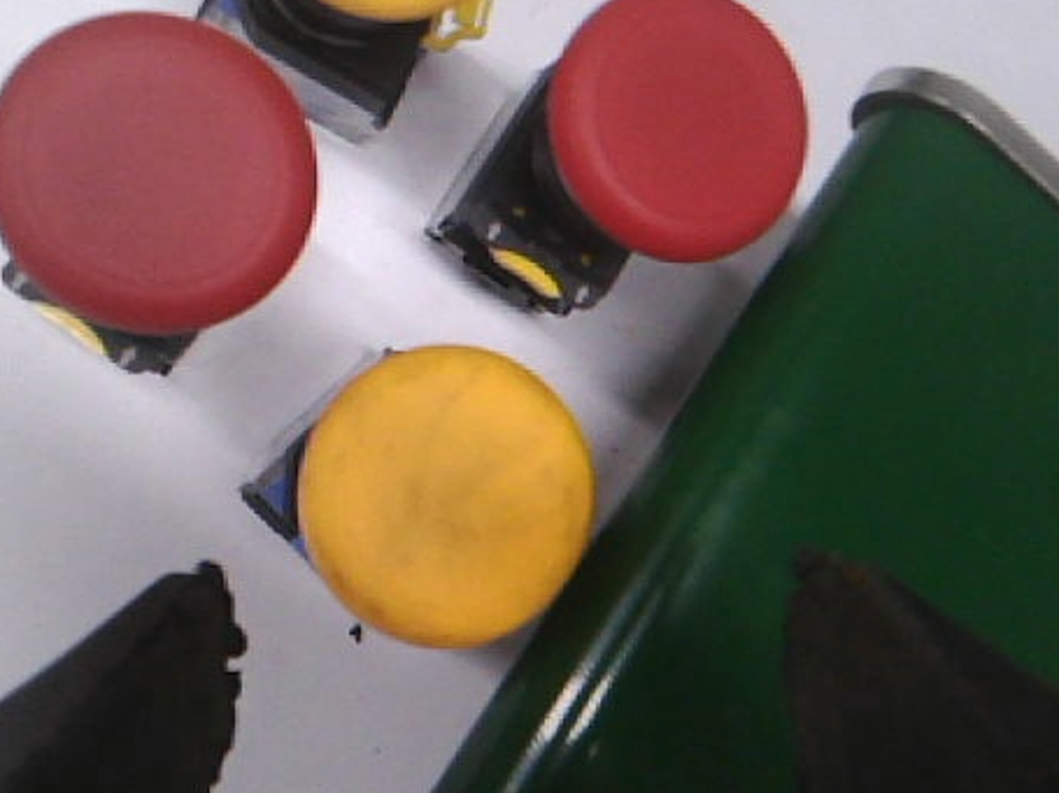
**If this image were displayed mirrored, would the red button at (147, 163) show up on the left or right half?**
right

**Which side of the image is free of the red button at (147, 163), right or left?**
right

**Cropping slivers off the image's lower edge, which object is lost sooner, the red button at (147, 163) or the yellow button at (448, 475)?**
the yellow button

